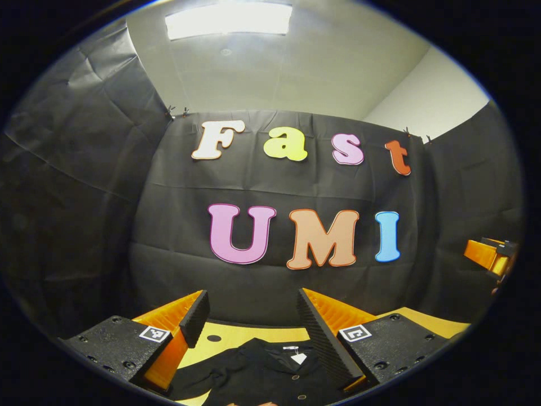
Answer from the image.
Tell me the distance from the viewpoint to the wooden table at (224,338).
(a) 26.2 in
(b) 38.5 in
(c) 12.1 in
(d) 17.8 in
(d) 17.8 in
For point (397,250) and point (285,122), which is farther from the camera?
(a) point (285,122)
(b) point (397,250)
(a) point (285,122)
I want to know how far point (278,226) is from the camera.
(a) 29.5 in
(b) 20.0 in
(a) 29.5 in
